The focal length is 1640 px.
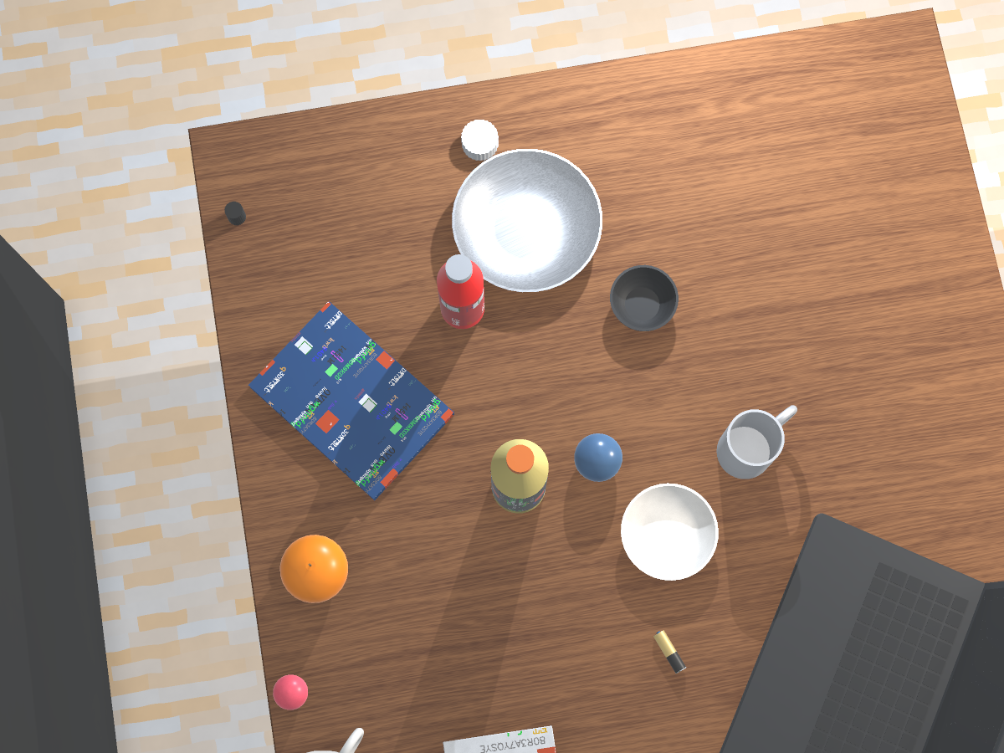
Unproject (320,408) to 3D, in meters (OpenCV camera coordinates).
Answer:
(-0.217, 0.038, 1.955)

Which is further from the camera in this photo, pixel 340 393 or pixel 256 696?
pixel 256 696

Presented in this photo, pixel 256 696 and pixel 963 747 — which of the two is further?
pixel 256 696

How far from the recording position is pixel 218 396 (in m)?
2.627

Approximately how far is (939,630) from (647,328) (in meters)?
0.489

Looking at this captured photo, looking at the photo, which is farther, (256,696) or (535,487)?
(256,696)

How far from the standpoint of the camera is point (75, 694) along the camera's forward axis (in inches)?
90.97

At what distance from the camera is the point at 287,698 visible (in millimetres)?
1856

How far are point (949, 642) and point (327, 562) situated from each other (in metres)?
0.722

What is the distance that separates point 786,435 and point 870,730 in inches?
13.98

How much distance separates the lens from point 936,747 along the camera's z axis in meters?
1.832

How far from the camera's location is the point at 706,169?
203.7 centimetres

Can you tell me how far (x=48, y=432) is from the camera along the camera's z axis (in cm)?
241.2

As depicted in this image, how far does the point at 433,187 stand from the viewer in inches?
80.01

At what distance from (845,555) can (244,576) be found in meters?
1.035

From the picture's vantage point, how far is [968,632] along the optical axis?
1894mm

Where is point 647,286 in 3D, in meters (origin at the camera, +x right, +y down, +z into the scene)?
(0.178, -0.110, 1.998)
